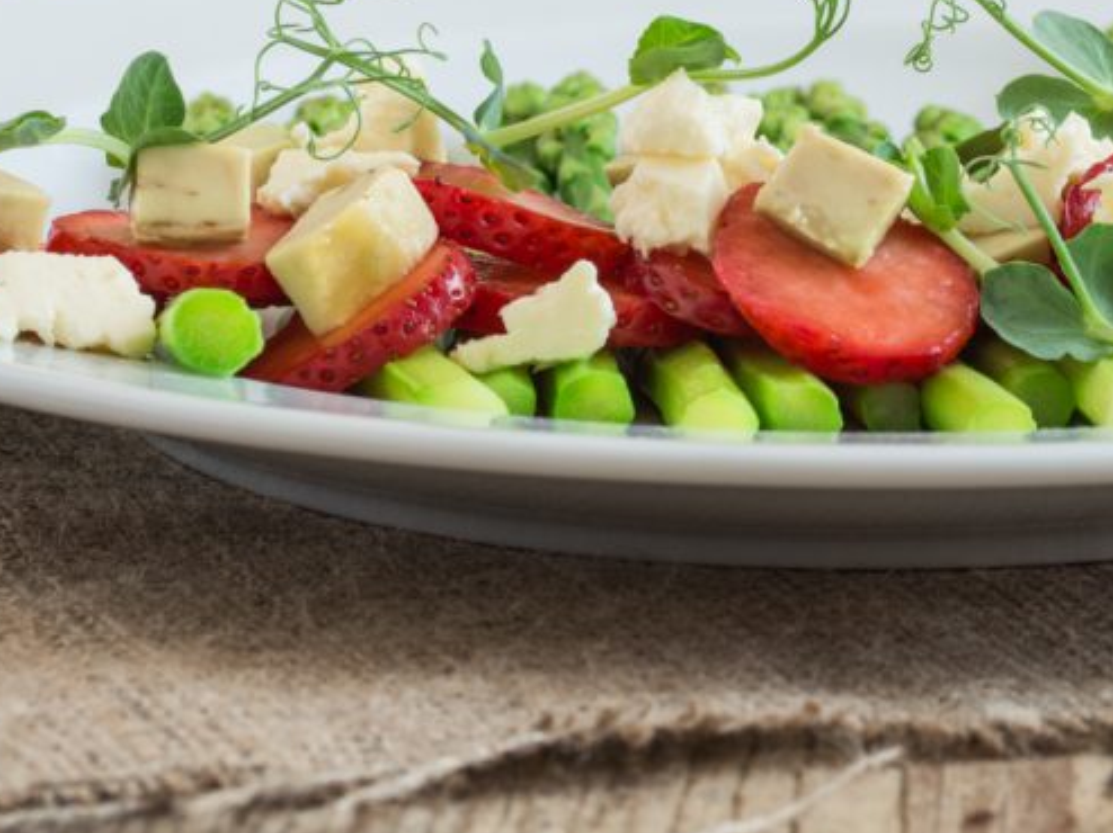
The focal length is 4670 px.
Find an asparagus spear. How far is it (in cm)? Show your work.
Location: (431, 383)
Edges: (357, 383), (505, 401)
Size in the image = √((505 - 357)² + (401 - 383)²) = 149 px
Actual size ≈ 1.6 cm
Depth = focal length · actual size / size in the image = 4670 · 1.6 / 149 = 50.1 cm
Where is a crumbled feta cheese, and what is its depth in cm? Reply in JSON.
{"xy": [66, 302], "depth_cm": 50.5}
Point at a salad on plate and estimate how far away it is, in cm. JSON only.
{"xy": [825, 228], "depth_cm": 50.8}
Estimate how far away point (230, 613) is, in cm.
49.9
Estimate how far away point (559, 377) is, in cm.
50.7
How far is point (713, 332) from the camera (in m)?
0.515
